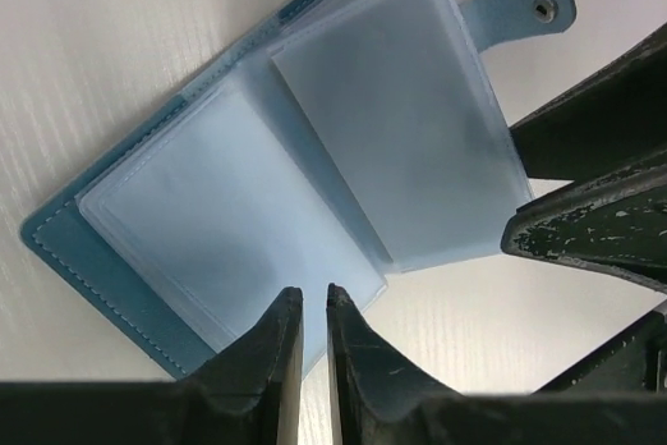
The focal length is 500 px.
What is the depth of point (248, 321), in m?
0.171
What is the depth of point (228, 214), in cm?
16.0
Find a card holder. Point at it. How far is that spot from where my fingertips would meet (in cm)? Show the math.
Where the fingertips would meet: pixel (313, 299), depth ≈ 14.9 cm
Card holder: pixel (231, 198), depth ≈ 16.0 cm
Forward = object depth - fingertip depth = 16.0 - 14.9 = 1.1 cm
Right of the fingertips ≈ -2.6 cm
Down from the fingertips ≈ -3.1 cm
Total distance = sqrt(forward^2 + right^2 + down^2) = sqrt(1.1^2 + (-2.6)^2 + (-3.1)^2) = 4.2 cm
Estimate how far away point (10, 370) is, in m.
0.141
